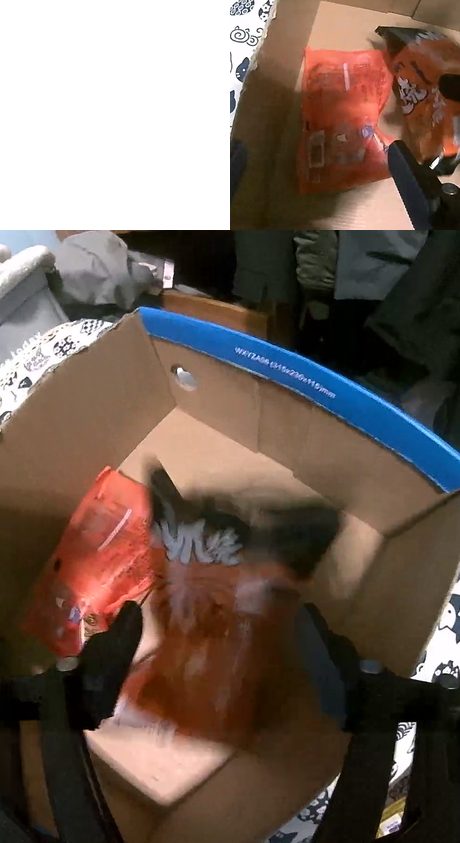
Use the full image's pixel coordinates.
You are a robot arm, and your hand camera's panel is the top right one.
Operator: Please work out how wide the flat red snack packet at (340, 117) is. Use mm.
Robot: 68 millimetres.
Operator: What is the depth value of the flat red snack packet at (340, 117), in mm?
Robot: 193 millimetres.
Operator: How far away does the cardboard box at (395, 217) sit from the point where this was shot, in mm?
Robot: 184 millimetres.
